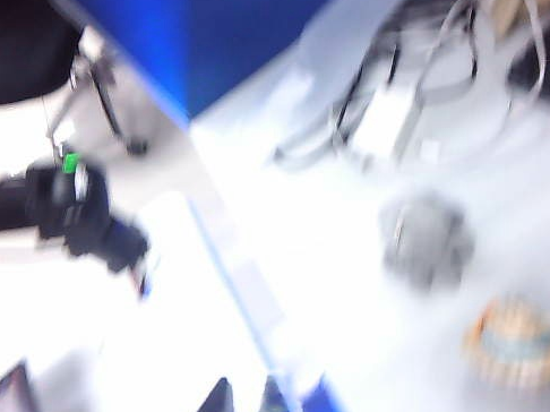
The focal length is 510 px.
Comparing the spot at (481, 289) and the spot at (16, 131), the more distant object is the spot at (16, 131).
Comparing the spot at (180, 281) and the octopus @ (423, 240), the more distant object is the spot at (180, 281).
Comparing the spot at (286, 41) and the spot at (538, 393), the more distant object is the spot at (286, 41).
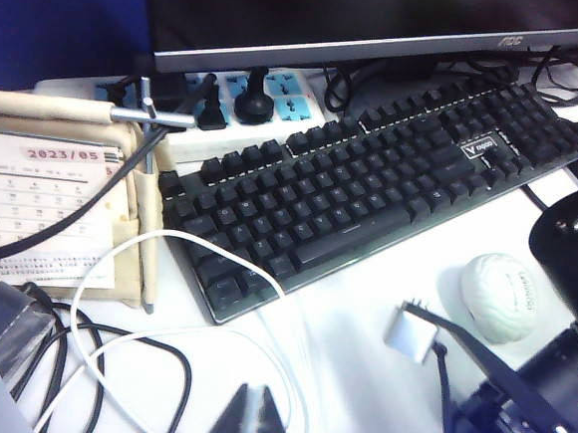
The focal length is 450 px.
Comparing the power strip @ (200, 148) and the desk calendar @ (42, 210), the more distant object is the power strip.
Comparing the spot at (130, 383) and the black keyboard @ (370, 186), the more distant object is the black keyboard @ (370, 186).
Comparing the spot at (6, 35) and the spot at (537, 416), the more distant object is the spot at (6, 35).
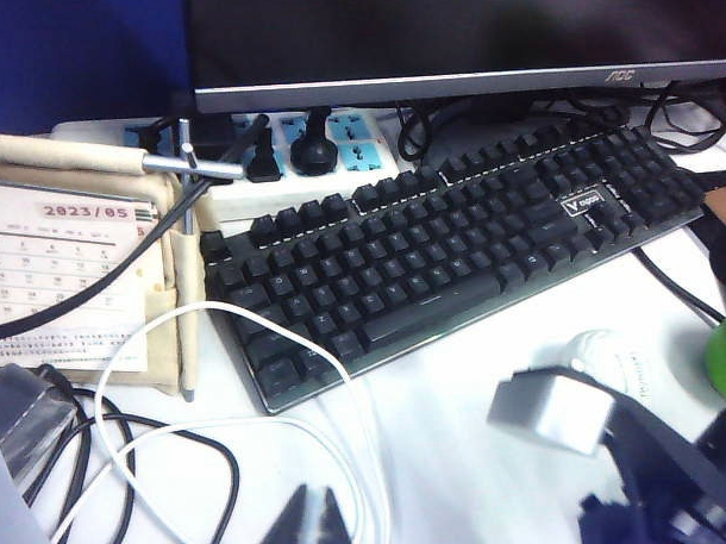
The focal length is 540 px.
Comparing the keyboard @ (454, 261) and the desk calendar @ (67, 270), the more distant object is the keyboard.
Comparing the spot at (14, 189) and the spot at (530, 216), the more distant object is the spot at (530, 216).
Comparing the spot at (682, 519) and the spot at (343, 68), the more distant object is the spot at (343, 68).
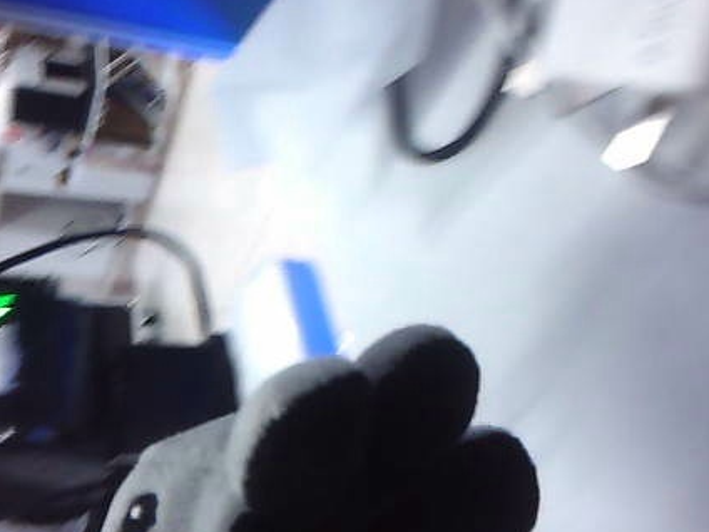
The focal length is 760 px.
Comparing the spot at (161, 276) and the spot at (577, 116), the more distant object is the spot at (161, 276).
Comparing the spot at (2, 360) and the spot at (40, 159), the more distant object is the spot at (40, 159).
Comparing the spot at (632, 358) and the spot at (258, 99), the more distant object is the spot at (258, 99).
